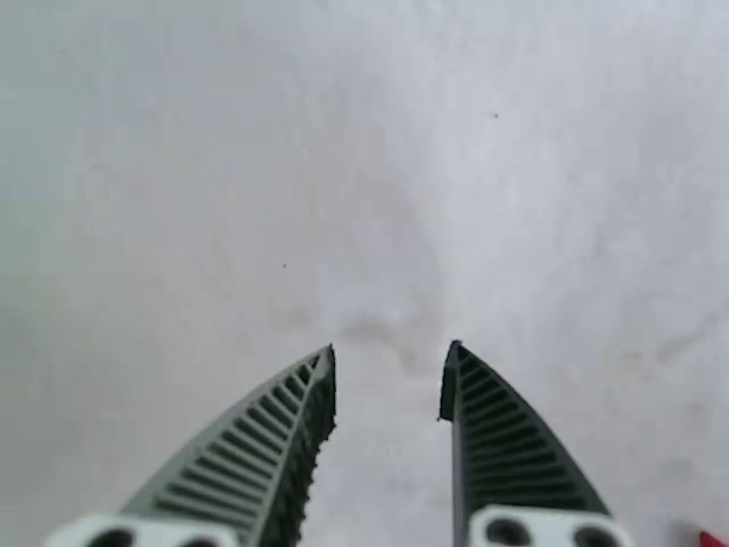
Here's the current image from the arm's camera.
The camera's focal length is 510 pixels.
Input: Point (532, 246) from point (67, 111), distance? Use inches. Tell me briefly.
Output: A string stretched from point (532, 246) to point (67, 111) would measure 4.7 inches.
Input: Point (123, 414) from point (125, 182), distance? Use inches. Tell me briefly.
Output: A string stretched from point (123, 414) to point (125, 182) would measure 2.4 inches.
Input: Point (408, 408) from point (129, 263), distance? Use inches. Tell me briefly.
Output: A string stretched from point (408, 408) to point (129, 263) would measure 3.2 inches.
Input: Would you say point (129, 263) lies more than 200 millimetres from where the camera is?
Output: No.
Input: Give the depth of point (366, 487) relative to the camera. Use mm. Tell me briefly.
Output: In this image, the depth of point (366, 487) is roughly 140 millimetres.
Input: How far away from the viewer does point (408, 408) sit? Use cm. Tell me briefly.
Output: Point (408, 408) appears at a camera distance of 13.7 centimetres.
